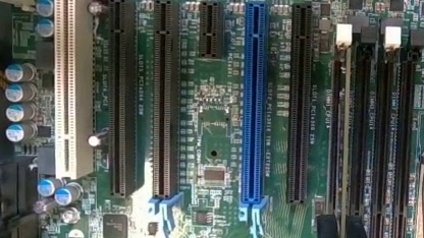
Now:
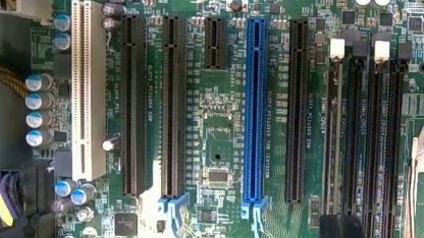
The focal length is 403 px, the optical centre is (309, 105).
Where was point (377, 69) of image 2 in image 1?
[387, 58]
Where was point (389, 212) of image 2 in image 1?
[400, 213]
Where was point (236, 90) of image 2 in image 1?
[234, 81]
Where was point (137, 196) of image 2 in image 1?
[126, 196]
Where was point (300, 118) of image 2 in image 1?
[303, 111]
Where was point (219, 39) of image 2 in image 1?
[215, 25]
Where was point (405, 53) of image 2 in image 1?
[418, 40]
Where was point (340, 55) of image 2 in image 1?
[348, 42]
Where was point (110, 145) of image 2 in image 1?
[97, 141]
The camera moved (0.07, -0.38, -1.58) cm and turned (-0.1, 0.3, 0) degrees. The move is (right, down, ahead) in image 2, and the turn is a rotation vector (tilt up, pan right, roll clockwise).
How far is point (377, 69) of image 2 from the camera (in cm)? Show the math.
Same point in image 1: (387, 58)
Lens distortion: small
Corrected for the turn = (387, 58) rotated by (0.1, -0.3, 0) degrees = (385, 57)
Shift in y = 57 − 69 = -12 px
Pixels from centre = 57 − 105 = -48 px
Depth = (focal length × move down − pixels from centre × move ahead) / shift = (403 × (-0.38) − (-48) × (-1.58)) / (-12) = (-153.14 − 75.84) / (-12) = -228.98 / (-12) = 19.1 cm
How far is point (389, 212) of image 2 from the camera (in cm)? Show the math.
Same point in image 1: (400, 213)
Lens distortion: small
Corrected for the turn = (400, 213) rotated by (0.1, -0.3, 0) degrees = (398, 212)
Shift in x = 398 − 389 = 9 px, too small to triangulate
Depth by eye ≈ 20.3 cm
